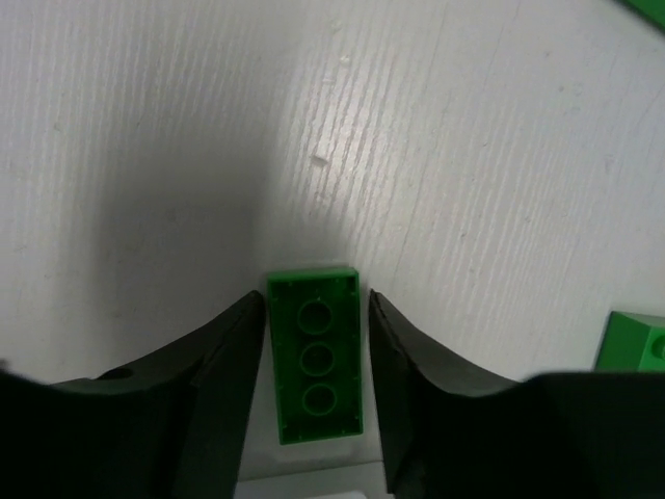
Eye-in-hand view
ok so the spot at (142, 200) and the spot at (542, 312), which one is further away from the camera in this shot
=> spot at (542, 312)
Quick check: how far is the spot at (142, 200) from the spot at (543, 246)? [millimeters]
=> 152
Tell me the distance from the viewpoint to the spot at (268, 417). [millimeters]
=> 160
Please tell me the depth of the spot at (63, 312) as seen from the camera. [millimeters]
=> 140
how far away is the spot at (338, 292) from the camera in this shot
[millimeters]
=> 143
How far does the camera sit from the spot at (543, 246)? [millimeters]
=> 163
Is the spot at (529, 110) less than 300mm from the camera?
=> yes
